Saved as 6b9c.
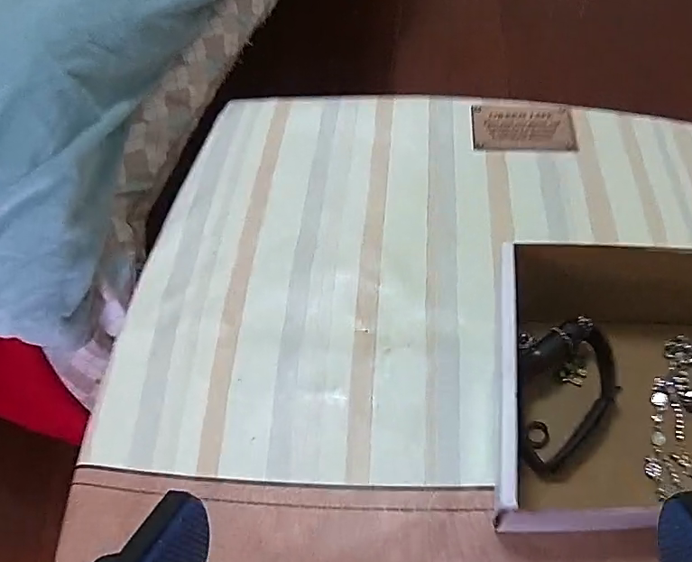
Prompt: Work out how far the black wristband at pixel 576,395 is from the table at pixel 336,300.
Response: 145 millimeters

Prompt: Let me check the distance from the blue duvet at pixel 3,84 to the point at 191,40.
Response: 231 millimeters

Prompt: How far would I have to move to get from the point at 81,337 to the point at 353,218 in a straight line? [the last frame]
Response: 227 millimeters

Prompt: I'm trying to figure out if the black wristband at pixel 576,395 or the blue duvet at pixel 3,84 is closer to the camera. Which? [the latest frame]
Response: the black wristband

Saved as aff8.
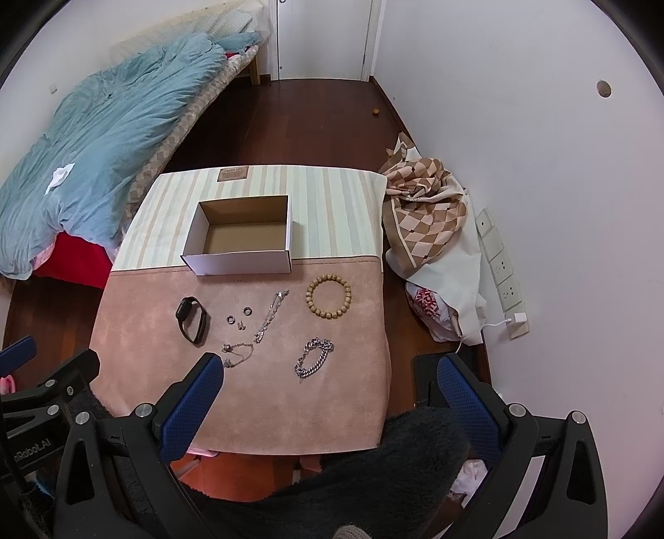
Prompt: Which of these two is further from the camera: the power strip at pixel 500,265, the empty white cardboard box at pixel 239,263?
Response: the power strip

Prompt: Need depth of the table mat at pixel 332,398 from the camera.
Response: 348 millimeters

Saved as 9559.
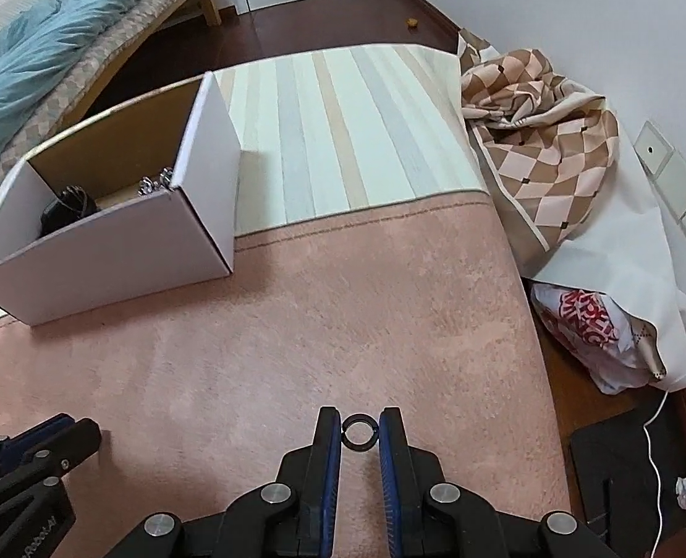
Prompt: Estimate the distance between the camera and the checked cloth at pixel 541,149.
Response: 590 millimeters

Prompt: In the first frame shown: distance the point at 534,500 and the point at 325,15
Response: 1381 millimeters

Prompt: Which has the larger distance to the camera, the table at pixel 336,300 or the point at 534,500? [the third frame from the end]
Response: the table at pixel 336,300

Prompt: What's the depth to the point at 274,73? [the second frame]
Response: 1763 millimeters

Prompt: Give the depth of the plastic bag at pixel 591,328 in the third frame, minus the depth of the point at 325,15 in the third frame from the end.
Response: -906 millimeters

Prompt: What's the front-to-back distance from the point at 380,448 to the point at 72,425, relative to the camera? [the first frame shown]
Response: 252 millimeters

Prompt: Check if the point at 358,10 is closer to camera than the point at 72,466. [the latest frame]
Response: no

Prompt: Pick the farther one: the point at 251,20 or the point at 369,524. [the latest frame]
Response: the point at 251,20

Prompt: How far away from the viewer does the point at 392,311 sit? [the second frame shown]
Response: 888 millimeters

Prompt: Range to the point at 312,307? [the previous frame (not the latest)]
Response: 407 millimeters

